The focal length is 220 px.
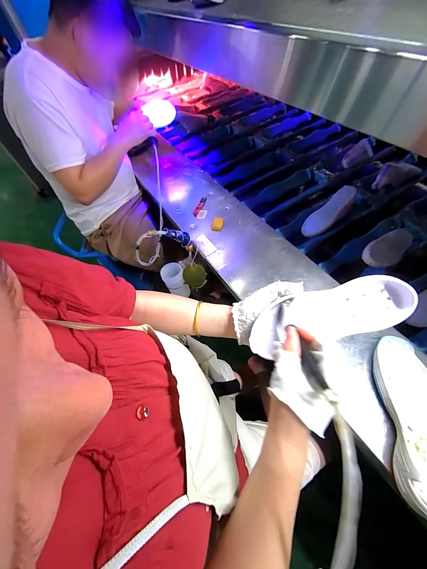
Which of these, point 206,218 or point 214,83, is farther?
point 214,83

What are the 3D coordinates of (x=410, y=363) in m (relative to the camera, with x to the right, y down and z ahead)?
(0.403, 0.162, 0.461)

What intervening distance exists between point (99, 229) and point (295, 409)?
0.976 m

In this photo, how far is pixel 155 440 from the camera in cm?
20.6

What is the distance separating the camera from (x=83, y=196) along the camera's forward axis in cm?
78.1

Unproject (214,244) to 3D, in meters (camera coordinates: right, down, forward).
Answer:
(0.001, -0.130, 0.724)

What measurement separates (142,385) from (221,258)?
505mm

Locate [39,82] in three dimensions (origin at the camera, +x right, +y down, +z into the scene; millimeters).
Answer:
(-504, -584, 641)

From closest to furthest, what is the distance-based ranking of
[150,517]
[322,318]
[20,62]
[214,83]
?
[150,517]
[322,318]
[20,62]
[214,83]

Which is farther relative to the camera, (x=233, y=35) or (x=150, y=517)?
(x=233, y=35)

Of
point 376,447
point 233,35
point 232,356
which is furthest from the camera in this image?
point 232,356

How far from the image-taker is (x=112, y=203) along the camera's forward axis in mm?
930

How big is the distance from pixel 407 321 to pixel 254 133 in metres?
1.126

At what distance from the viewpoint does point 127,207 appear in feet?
3.120

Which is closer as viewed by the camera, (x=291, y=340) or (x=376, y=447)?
(x=291, y=340)

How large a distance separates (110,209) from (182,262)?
436 mm

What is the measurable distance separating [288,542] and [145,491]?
144mm

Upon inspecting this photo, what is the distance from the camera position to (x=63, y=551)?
129mm

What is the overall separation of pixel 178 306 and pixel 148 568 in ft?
0.920

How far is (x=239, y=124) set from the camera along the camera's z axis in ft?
4.164

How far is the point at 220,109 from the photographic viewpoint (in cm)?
137.1

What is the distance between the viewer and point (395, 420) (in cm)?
41.3

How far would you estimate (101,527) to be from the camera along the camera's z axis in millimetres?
145
